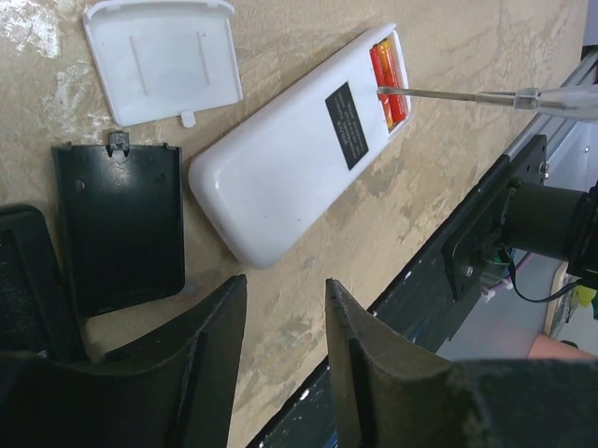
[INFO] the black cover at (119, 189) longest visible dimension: 60 mm.
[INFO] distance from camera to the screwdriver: 123 mm.
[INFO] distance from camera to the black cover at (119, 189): 120 mm.
